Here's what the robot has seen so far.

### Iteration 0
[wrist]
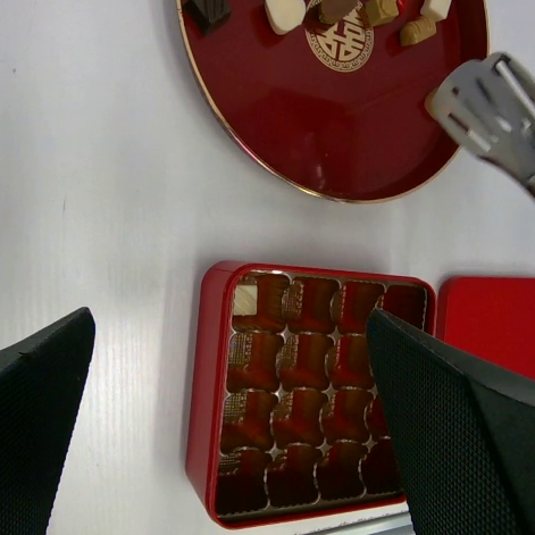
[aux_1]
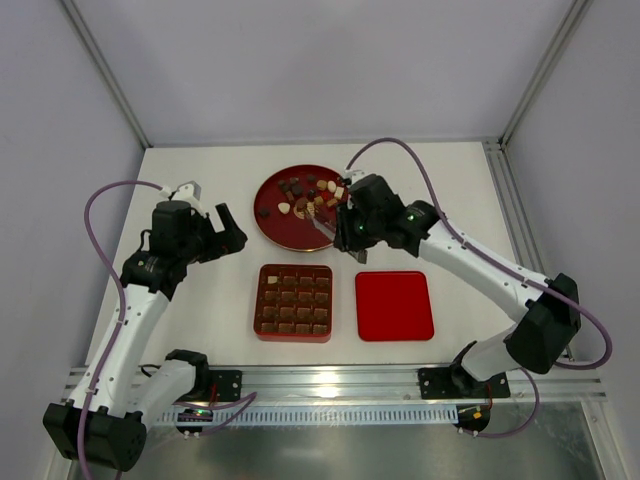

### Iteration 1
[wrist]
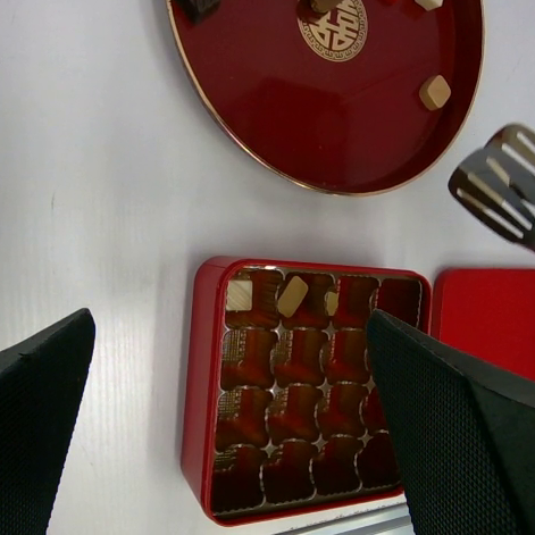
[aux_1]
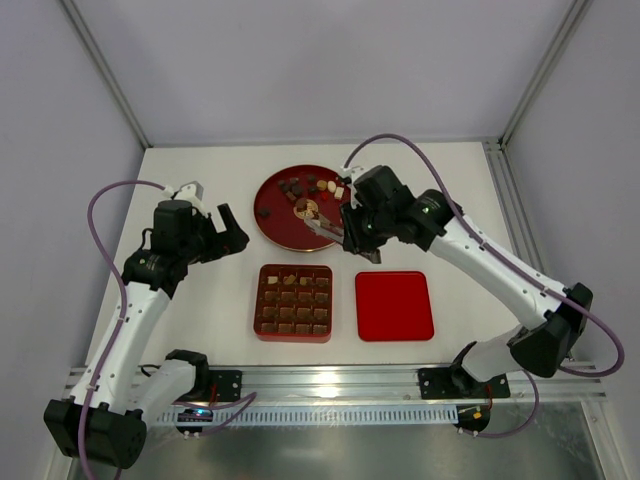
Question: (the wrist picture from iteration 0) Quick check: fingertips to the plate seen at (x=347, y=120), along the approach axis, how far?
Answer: 25.9 cm

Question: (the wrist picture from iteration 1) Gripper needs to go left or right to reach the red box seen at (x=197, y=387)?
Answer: left

